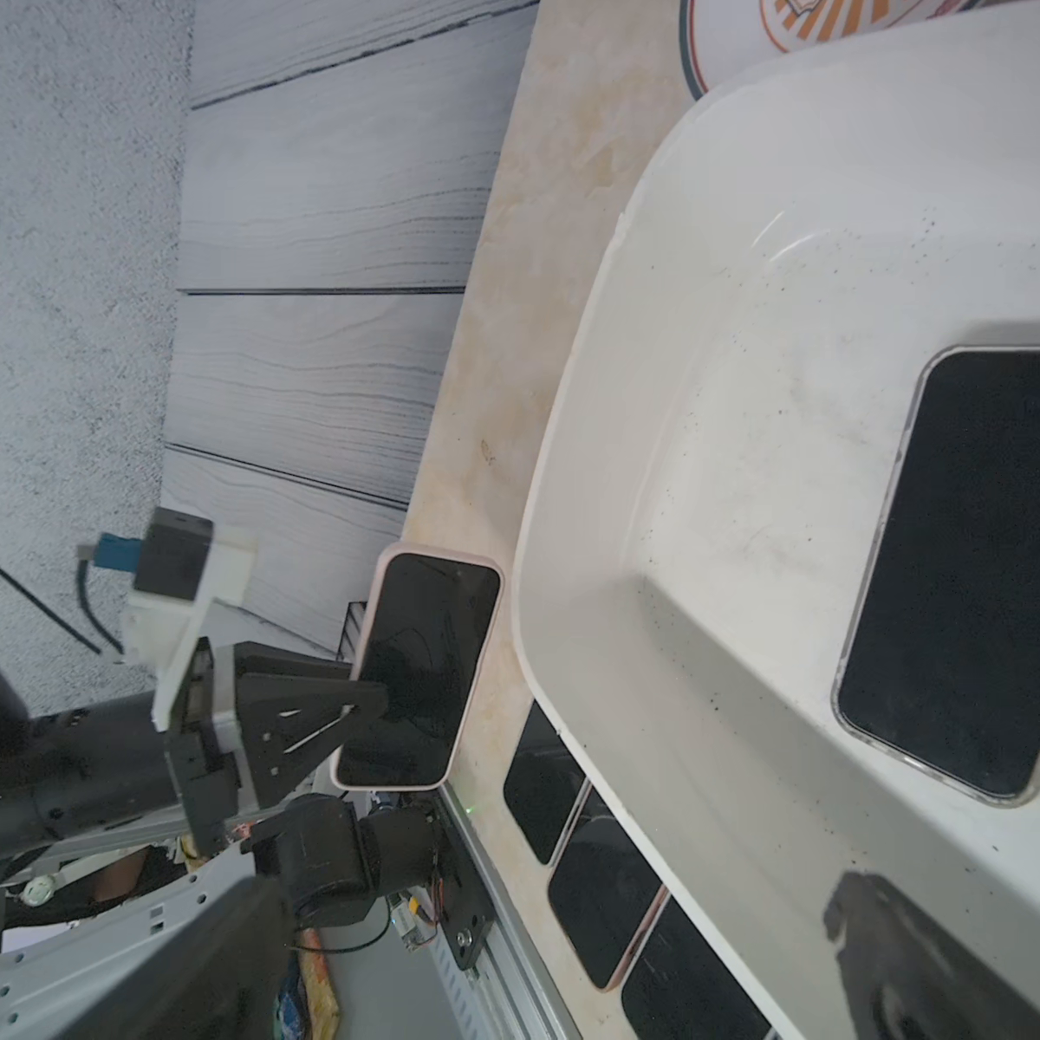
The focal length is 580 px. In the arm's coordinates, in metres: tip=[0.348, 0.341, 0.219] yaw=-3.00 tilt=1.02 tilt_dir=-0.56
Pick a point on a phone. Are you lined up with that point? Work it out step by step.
Phone: pixel (1000, 567)
Going straight down, the gripper lands at: (975, 743)
Error right in the image ≈ 0.012 m
Error up in the image ≈ 0.061 m
Image right, in the arm's axes = (cos(yaw), sin(yaw)) = (cos(-3.00), sin(-3.00)) = (-0.990, -0.141)
Image up, in the arm's axes = (-sin(yaw), cos(yaw)) = (0.141, -0.990)
Move = error right × image right + error up × image up = 0.012 × (-0.990, -0.141) + 0.061 × (0.141, -0.990) = (-0.003, -0.062) m
Goal = tip + move = (0.348, 0.341) + (-0.003, -0.062) = (0.345, 0.279) m
Distance to move = √((-0.003)² + (-0.062)²) = 0.062 m
Lined up (within 0.02 m)? 0.062 ≥ 0.02, so no
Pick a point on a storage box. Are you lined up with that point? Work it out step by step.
Storage box: pixel (639, 451)
Going straight down, the gripper lands at: (975, 743)
Error right in the image ≈ -0.140 m
Error up in the image ≈ 0.129 m
Image right, in the arm's axes = (cos(yaw), sin(yaw)) = (cos(-3.00), sin(-3.00)) = (-0.990, -0.141)
Image up, in the arm's axes = (-sin(yaw), cos(yaw)) = (0.141, -0.990)
Move = error right × image right + error up × image up = -0.140 × (-0.990, -0.141) + 0.129 × (0.141, -0.990) = (0.157, -0.108) m
Goal = tip + move = (0.348, 0.341) + (0.157, -0.108) = (0.505, 0.233) m
Distance to move = √(0.157² + (-0.108)²) = 0.191 m
Lined up (within 0.02 m)? 0.191 ≥ 0.02, so no
